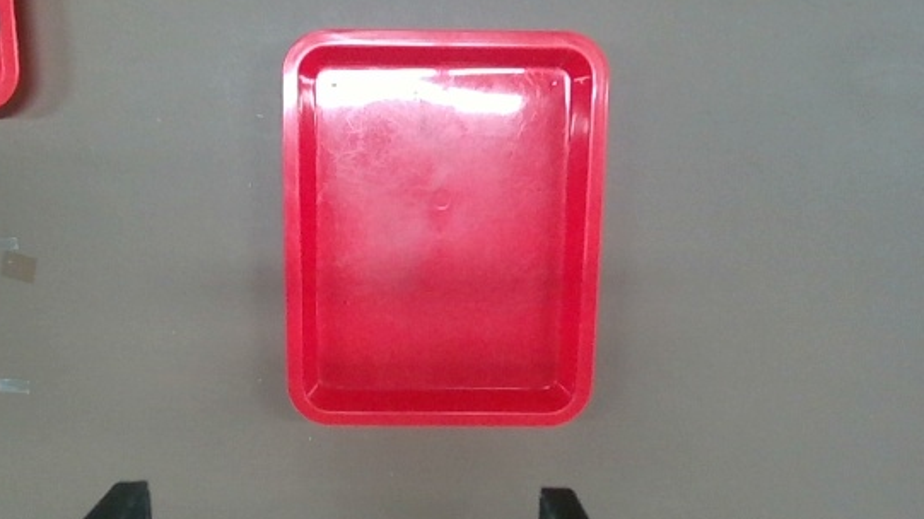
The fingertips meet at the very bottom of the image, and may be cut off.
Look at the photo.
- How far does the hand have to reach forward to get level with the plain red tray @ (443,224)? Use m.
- ~0.422 m
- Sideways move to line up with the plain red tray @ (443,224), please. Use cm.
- 5.6 cm right
